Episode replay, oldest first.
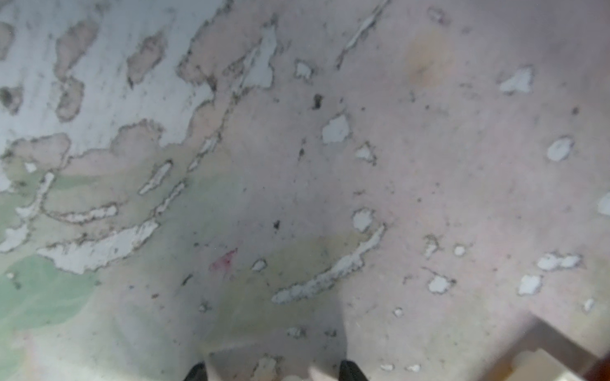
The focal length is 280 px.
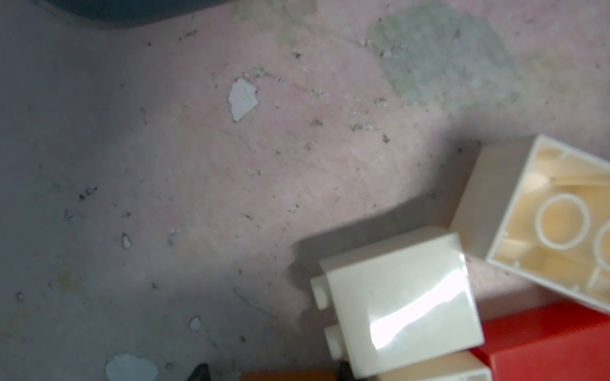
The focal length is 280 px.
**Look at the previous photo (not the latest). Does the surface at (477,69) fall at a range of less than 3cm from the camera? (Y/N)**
N

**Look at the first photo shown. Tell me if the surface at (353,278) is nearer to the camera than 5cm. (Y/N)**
N

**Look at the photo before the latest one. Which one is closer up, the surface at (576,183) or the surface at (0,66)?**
the surface at (0,66)

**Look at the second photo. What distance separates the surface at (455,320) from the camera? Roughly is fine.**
8cm

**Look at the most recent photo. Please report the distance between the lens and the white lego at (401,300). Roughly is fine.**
8cm

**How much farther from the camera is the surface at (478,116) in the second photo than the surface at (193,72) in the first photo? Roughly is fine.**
3cm

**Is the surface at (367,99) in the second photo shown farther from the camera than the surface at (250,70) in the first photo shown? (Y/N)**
Y

